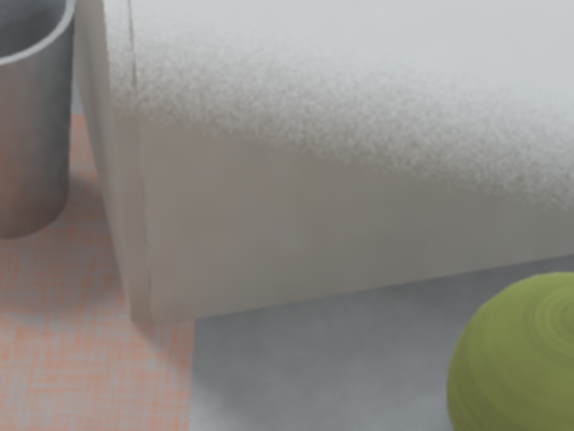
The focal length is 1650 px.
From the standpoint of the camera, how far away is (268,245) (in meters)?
0.580

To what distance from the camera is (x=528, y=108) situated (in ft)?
1.846

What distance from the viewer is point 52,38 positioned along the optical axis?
1.847 feet

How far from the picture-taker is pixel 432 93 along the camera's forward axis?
1.795ft
